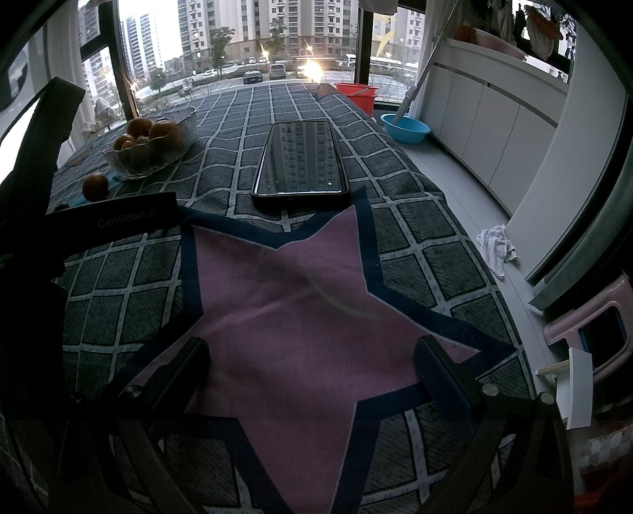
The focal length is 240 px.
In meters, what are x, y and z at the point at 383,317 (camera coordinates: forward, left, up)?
(0.117, -0.037, -0.024)

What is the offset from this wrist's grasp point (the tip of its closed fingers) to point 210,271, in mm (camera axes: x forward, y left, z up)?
(9, 61, 36)

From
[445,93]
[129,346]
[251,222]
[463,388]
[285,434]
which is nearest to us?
[463,388]

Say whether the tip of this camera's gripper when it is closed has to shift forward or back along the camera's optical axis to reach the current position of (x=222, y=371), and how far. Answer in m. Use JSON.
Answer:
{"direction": "back", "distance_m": 0.026}

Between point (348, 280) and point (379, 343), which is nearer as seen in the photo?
point (379, 343)

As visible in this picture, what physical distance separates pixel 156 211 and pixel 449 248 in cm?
17.5

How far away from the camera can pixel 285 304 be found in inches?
4.89

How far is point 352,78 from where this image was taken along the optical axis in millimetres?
1474

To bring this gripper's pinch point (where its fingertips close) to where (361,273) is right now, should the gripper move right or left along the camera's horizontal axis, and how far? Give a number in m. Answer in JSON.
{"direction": "right", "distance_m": 0.028}

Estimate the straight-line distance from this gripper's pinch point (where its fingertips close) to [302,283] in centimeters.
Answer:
3.0

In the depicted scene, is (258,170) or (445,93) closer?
(258,170)

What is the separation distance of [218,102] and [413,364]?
54.5 centimetres

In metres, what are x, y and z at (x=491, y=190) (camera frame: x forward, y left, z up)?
(1.017, -1.006, 0.441)

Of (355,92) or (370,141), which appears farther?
(355,92)

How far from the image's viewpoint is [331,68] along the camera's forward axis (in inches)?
59.10

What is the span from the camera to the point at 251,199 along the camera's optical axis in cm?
18.1

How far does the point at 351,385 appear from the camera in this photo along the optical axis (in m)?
0.098

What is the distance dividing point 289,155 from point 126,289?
6.90 inches

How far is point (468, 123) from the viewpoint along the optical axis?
39.91 inches

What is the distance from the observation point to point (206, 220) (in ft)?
0.519

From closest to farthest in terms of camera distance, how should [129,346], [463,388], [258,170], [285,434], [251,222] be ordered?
[463,388] → [285,434] → [129,346] → [251,222] → [258,170]

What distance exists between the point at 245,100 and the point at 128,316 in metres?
0.449

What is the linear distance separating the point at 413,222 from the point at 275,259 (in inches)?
3.75

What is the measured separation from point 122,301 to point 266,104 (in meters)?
0.382

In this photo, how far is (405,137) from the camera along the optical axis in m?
1.333

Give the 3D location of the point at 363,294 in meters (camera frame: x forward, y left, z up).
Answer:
(0.125, -0.028, -0.013)

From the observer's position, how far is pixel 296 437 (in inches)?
3.35
